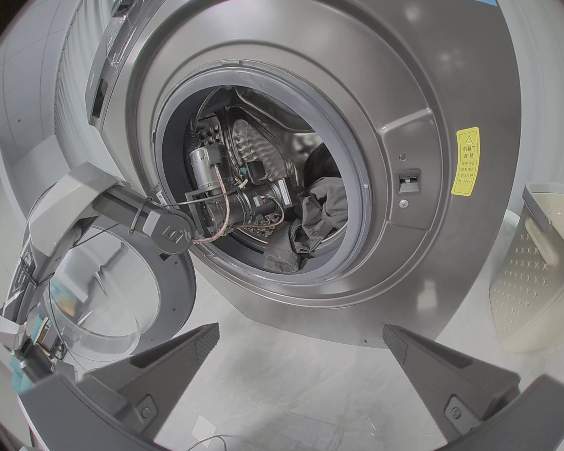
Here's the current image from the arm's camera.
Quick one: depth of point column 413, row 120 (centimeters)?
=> About 9.4 centimeters from the camera.
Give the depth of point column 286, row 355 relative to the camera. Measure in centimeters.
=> Around 45.8 centimeters.
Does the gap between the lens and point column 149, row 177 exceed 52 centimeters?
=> No
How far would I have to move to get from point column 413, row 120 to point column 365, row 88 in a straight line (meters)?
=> It's about 0.041 meters.
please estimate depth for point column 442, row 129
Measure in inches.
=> It's 3.3 inches away.
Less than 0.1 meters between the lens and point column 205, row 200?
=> No
